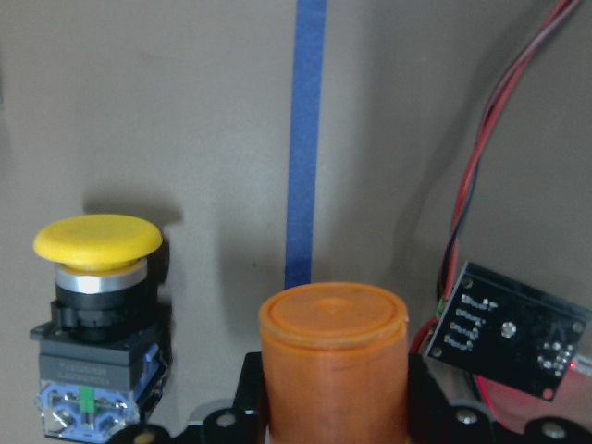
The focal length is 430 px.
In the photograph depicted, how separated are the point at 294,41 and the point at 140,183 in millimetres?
76

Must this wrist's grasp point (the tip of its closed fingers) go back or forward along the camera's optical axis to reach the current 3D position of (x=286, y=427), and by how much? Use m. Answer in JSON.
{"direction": "back", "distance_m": 0.037}

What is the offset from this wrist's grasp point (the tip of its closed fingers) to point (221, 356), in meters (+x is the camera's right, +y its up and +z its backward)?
(-0.043, 0.004, -0.013)

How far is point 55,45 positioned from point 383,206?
13.0 cm

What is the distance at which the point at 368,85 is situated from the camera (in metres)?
0.147

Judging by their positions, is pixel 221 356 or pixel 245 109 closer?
pixel 245 109

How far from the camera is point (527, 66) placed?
0.468ft

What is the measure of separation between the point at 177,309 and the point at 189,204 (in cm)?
4.3

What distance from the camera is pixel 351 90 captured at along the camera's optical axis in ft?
0.485

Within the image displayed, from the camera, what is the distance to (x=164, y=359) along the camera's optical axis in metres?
0.173

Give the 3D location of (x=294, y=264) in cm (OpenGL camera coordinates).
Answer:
(-0.1, -1.5, -16.2)

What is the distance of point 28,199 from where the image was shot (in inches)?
6.46

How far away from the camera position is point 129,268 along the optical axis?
0.143 metres

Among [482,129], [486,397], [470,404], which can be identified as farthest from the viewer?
[486,397]

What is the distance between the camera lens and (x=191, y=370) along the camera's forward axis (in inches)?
6.90

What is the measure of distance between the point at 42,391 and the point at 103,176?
0.261 feet

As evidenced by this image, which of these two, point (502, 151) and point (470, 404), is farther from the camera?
point (502, 151)

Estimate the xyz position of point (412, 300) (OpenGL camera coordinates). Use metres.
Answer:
(0.043, -0.029, -0.162)

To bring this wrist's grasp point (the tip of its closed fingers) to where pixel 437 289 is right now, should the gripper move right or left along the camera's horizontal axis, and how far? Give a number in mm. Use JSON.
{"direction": "right", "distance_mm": 40}

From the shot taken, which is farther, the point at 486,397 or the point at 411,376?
the point at 486,397

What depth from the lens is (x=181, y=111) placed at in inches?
6.02

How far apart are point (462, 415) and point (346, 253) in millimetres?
66

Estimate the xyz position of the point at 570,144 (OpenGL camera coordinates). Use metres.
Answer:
(0.094, 0.027, -0.147)

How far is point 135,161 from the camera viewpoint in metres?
0.158

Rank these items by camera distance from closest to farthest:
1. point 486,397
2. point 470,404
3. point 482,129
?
point 470,404 → point 482,129 → point 486,397

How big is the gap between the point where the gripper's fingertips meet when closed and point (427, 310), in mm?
44

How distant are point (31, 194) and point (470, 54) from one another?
16.7cm
